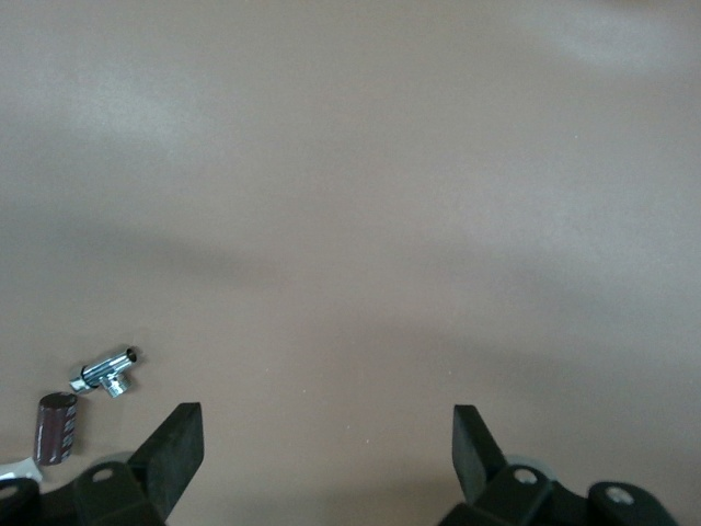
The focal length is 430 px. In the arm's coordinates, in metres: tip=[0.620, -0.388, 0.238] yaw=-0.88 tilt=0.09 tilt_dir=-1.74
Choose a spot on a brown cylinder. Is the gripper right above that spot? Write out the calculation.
Brown cylinder: at (52, 438)
Spot straight below the gripper: (328, 294)
Error right in the picture: about -0.263 m
Error up in the picture: about -0.127 m
Picture right, in the arm's axes = (cos(yaw), sin(yaw)) = (cos(-0.88), sin(-0.88)) = (0.637, -0.771)
Picture up, in the arm's axes = (-sin(yaw), cos(yaw)) = (0.771, 0.637)
Move = error right * picture right + error up * picture up = -0.263 * (0.637, -0.771) + (-0.127) * (0.771, 0.637) = (-0.265, 0.122) m
Target = tip + move = (0.620, -0.388) + (-0.265, 0.122) = (0.355, -0.266) m
Distance to move = sqrt((-0.265)^2 + 0.122^2) = 0.292 m
Lined up (within 0.02 m)? 0.292 >= 0.02, so no
